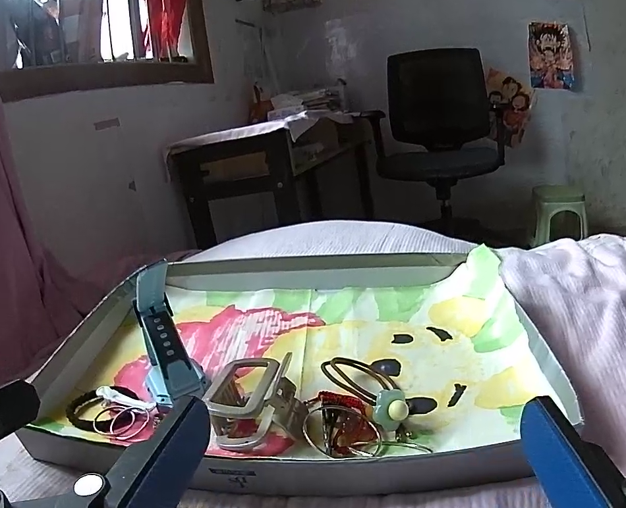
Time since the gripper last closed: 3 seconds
Operator: Distance of the spot at (286, 87) from the lens? Give it in millimeters.
Robot: 2027
Operator: What's the depth to the shallow grey box seen at (359, 475)? Give it in millimeters.
Robot: 169
Operator: Depth reading at the spot at (291, 210)? Give it in millimeters.
Robot: 1119
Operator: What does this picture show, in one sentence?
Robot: It shows a gripper reaching toward a shallow box of small accessories on a bed, with a desk and an office chair in the background.
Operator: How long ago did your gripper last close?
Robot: 3 seconds ago
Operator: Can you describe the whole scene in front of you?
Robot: A shallow box lined with colourful painted paper sits on a bed, holding a light blue watch, a square hair clip, hair ties and other small accessories. Behind it are a dark desk, a black office chair and a small green stool against a grey wall with pictures on it. A window with something red hanging by it is at the upper left.
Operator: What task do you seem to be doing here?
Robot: Picking up or sorting small accessories
